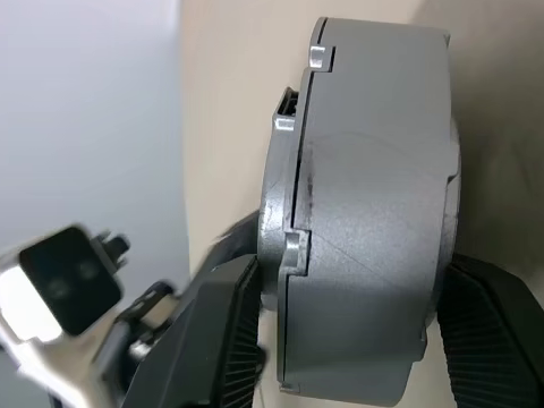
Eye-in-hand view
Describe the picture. A gripper with black ridged fingers holds a scuffed grey mechanical part over a beige surface, with a blurry device at the lower left.
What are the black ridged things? They are the fingers of a gripper.
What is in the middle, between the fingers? It is a grey, rounded mechanical part that looks like a metal or plastic casing.
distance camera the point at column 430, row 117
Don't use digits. eight centimetres
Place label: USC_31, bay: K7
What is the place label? USC_31
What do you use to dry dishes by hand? A tea towel
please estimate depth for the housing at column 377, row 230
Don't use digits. eight centimetres
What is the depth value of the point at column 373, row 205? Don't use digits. eight centimetres
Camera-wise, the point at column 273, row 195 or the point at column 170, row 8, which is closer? the point at column 273, row 195
